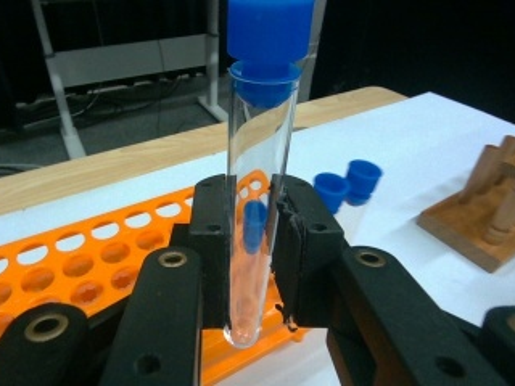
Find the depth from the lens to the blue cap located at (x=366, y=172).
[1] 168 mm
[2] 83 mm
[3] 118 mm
1
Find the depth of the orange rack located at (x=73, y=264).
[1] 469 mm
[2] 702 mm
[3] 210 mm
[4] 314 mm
3
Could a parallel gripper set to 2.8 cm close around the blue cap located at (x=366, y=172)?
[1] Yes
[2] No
1
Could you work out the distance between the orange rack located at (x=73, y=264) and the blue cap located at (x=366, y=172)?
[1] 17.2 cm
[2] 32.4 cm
1
